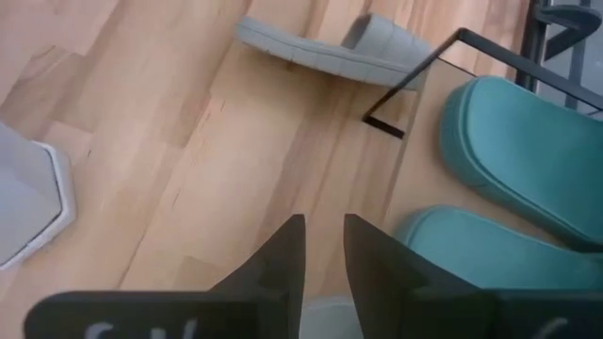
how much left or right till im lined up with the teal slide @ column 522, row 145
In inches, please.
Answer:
Right 5.7 in
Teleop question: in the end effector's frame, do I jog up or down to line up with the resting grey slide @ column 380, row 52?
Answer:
Up
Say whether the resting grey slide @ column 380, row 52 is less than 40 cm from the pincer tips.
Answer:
Yes
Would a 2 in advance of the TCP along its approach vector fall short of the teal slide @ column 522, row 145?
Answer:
Yes
